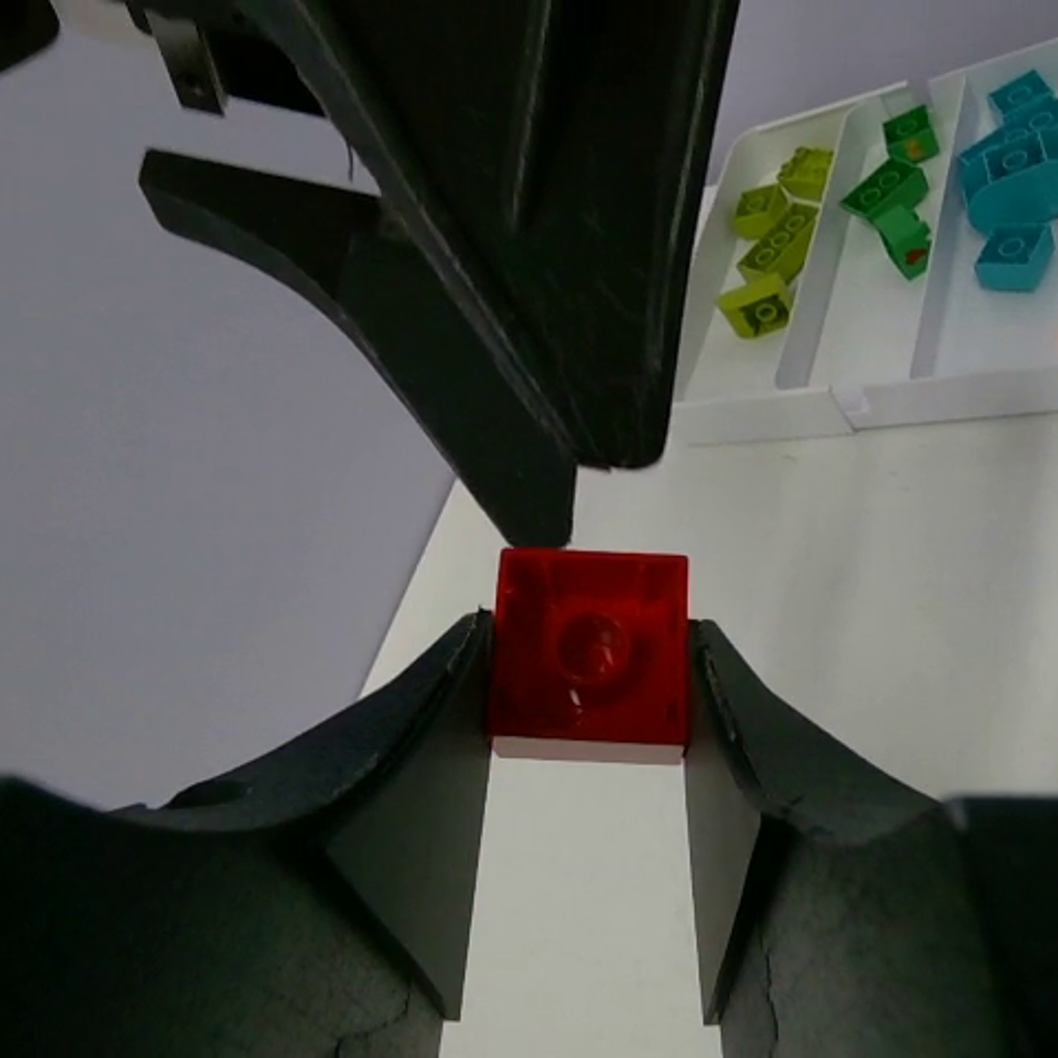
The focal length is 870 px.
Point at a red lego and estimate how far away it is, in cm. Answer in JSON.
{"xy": [591, 627], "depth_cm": 13.6}
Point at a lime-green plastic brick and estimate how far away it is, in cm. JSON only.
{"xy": [763, 208], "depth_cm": 63.1}
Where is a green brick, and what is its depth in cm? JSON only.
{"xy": [783, 252], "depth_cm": 58.7}
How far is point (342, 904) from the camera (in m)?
0.065
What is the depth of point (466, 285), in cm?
10.9
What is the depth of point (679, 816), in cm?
43.7
